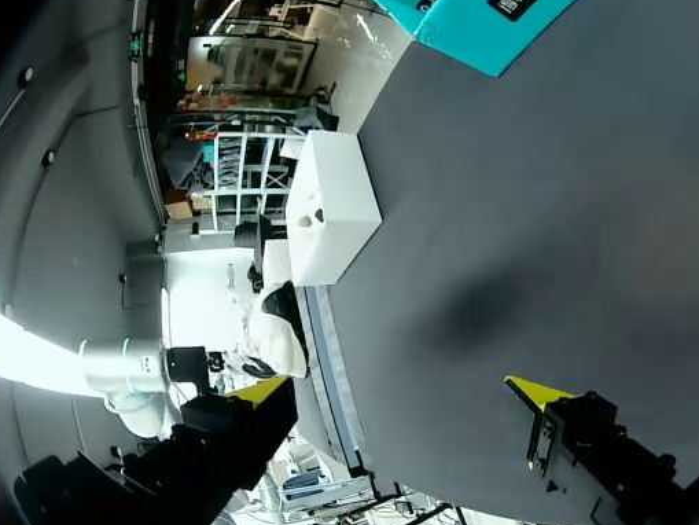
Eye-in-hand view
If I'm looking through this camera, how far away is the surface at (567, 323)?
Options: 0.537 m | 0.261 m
0.261 m
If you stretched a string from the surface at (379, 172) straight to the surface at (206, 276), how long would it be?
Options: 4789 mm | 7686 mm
4789 mm
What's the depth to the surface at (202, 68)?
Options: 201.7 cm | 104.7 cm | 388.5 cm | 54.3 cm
388.5 cm
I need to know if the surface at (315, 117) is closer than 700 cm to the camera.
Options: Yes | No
Yes
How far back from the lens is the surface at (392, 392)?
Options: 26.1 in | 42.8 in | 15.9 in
26.1 in
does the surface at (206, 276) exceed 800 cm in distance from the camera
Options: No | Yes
No
